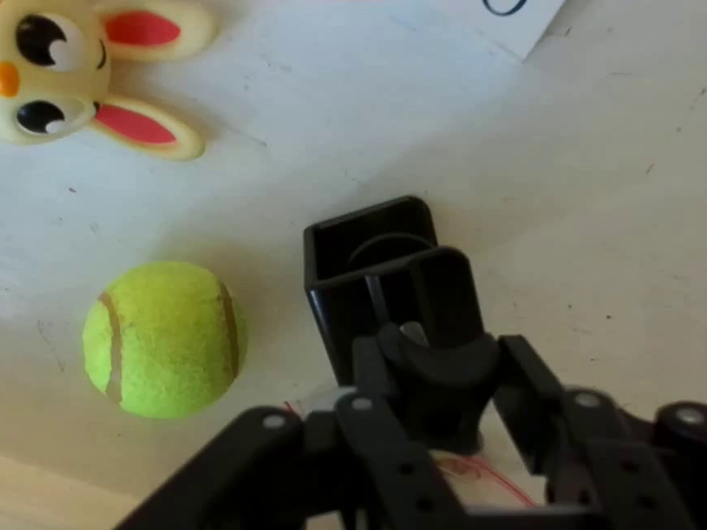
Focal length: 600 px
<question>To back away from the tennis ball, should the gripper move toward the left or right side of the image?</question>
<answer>right</answer>
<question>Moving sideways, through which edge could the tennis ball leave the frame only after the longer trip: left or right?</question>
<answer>right</answer>
